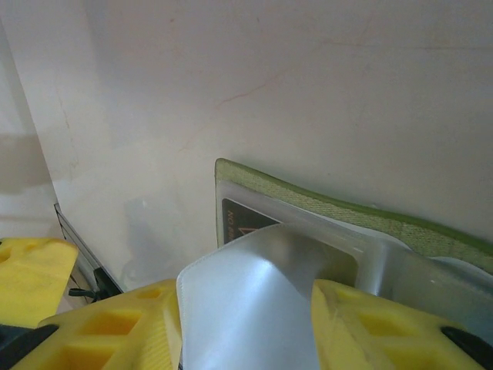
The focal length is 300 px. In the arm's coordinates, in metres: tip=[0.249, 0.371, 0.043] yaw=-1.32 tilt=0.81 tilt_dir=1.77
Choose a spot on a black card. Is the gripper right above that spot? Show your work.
Black card: pixel (240, 220)
Going straight down, the gripper lands at: (292, 263)
Gap right in the picture ≈ -0.029 m
Gap up in the picture ≈ 0.005 m
Picture right, in the arm's axes = (cos(yaw), sin(yaw)) = (cos(-1.32), sin(-1.32)) = (0.248, -0.969)
Picture up, in the arm's axes = (-sin(yaw), cos(yaw)) = (0.969, 0.248)
Move = gap right × picture right + gap up × picture up = -0.029 × (0.248, -0.969) + 0.005 × (0.969, 0.248) = (-0.002, 0.029) m
New position = tip + move = (0.249, 0.371) + (-0.002, 0.029) = (0.247, 0.400) m
Distance to move = √((-0.002)² + 0.029²) = 0.029 m
Lined up (within 0.02 m)? 0.029 ≥ 0.02, so no
